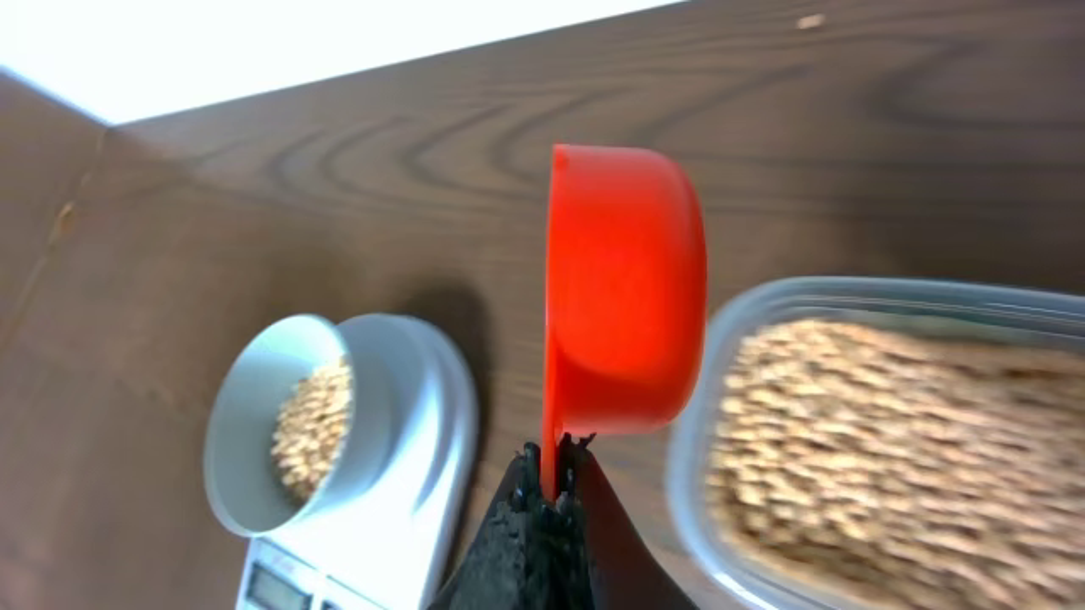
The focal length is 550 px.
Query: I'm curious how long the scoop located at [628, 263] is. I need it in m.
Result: 0.053 m.
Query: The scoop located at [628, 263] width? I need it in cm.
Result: 2.7 cm.
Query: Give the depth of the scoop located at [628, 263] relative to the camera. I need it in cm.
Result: 9.1 cm.
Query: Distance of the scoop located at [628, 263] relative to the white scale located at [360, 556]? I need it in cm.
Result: 30.3 cm.
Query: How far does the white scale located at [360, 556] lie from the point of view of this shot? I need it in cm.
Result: 32.2 cm.
